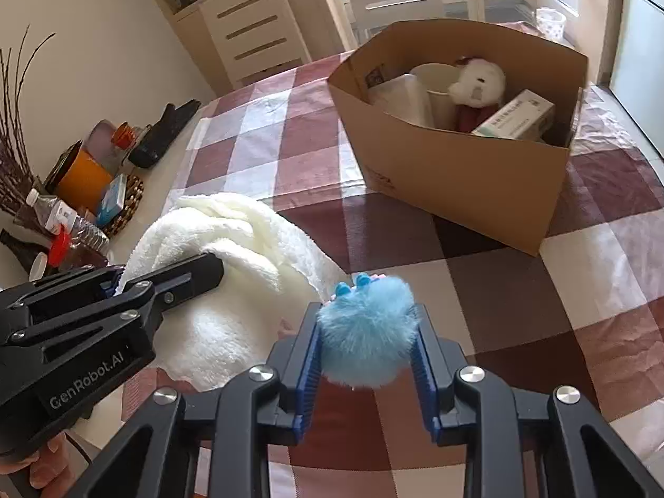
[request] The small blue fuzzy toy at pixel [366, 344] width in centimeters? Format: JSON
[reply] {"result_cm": 3.2}
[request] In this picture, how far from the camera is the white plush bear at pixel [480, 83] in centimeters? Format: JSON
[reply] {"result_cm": 29.9}
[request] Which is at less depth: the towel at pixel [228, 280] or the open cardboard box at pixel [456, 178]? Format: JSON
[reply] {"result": "towel"}
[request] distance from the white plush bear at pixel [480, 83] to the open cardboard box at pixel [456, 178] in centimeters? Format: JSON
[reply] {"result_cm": 11.4}
